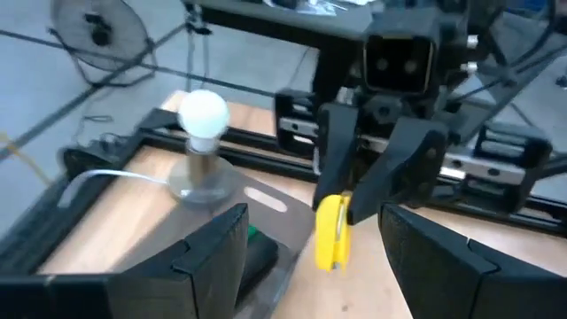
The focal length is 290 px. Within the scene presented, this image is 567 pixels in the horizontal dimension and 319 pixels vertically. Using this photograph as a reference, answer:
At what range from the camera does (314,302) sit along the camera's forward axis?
0.325 metres

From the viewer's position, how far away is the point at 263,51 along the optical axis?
8.757ft

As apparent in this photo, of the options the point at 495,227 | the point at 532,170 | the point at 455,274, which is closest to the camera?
the point at 455,274

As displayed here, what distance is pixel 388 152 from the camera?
170 millimetres

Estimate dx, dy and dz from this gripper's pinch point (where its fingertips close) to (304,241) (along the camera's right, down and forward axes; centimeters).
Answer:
(1.0, 6.8, 20.6)

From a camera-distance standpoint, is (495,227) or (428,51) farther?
(495,227)

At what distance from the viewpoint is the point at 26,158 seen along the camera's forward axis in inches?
57.36

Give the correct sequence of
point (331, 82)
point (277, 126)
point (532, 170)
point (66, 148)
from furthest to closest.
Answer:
point (331, 82)
point (66, 148)
point (277, 126)
point (532, 170)

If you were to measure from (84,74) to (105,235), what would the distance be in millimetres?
2242

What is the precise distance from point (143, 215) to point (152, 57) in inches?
92.35

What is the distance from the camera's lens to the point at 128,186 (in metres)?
0.397

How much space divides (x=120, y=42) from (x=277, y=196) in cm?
214.5

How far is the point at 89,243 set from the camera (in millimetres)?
329

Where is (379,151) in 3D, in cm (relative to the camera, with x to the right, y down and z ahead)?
(6.7, -0.8, 20.7)

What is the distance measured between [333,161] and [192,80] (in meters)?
2.250

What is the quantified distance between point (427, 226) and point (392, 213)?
14mm

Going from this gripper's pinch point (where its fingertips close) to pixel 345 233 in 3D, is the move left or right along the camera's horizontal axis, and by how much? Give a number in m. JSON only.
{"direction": "right", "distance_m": 0.021}

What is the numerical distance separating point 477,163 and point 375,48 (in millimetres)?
97

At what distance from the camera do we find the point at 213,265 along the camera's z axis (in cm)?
7.0

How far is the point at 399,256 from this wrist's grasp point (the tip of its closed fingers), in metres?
0.034

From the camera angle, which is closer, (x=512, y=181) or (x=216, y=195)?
(x=512, y=181)

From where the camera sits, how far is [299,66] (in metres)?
2.577

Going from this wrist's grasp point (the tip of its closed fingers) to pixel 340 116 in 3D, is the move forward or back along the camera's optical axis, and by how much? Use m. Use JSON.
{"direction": "forward", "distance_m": 0.084}

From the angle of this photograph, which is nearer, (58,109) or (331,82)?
(331,82)

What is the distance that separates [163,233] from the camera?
0.347 meters

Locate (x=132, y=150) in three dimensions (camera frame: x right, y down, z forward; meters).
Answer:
(-0.231, -0.019, 0.429)

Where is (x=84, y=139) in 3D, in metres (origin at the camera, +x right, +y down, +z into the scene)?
(-1.134, -0.130, 1.601)
